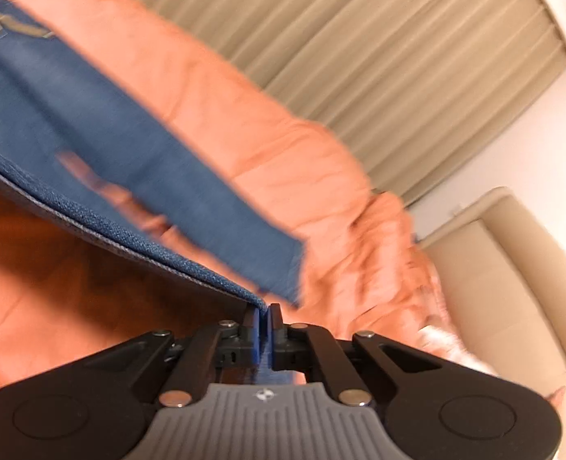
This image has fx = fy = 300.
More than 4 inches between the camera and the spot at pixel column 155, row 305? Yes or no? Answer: yes
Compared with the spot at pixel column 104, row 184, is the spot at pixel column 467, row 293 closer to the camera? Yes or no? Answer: no
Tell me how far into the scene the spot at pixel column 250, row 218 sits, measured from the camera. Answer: Estimated at 18.7 inches.
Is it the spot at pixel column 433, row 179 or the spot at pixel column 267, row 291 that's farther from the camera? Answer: the spot at pixel column 433, row 179
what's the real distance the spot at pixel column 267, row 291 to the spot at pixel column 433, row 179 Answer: Just about 76.3 inches.
